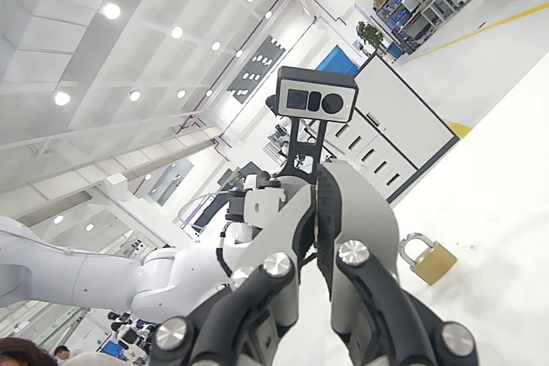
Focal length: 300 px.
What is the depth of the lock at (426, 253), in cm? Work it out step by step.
Real size ≈ 4.2 cm
Edge pixels: (412, 270), (436, 242)
Size in the image = sqrt((436 - 412)^2 + (270 - 242)^2) = 37 px
Distance from the camera = focal length * real size / size in the image = 300 * 4.2 / 37 = 34.1 cm
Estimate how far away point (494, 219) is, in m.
0.325
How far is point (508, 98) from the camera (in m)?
0.468
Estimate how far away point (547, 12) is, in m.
2.230
